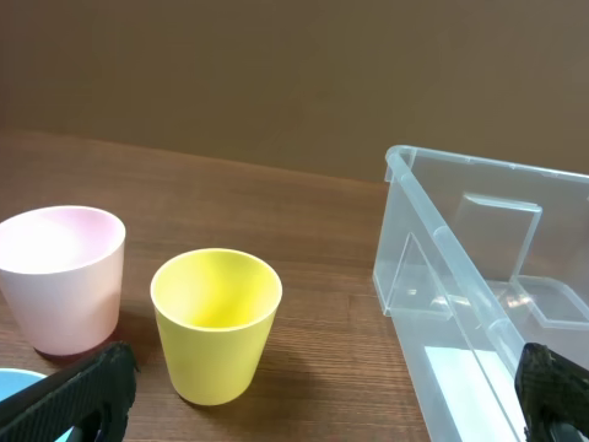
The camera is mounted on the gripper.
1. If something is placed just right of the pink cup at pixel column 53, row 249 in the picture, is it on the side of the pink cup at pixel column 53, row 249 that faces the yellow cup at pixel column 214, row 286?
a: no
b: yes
b
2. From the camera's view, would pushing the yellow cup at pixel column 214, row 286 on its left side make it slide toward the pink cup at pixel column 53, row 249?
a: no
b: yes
a
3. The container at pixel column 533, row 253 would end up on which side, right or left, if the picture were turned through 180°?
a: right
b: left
b
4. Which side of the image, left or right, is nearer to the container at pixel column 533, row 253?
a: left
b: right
b
